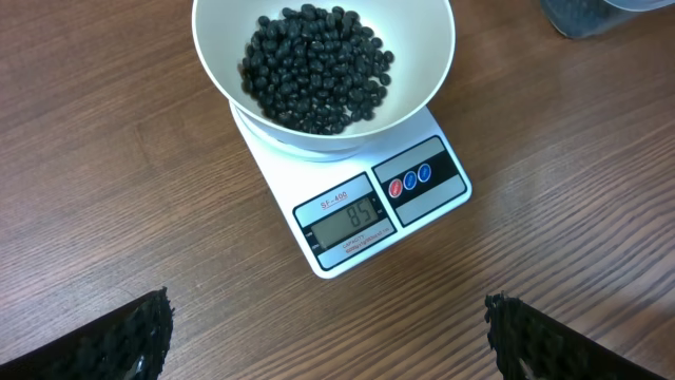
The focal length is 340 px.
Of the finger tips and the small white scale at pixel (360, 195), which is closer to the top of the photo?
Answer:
the small white scale at pixel (360, 195)
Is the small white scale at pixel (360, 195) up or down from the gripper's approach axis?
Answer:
down
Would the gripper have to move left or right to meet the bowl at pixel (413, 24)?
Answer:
right
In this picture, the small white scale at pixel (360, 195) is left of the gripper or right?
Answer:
right
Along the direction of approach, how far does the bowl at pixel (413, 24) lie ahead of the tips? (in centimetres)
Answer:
22.2 cm
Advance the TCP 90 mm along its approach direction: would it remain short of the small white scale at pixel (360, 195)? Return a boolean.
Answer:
true
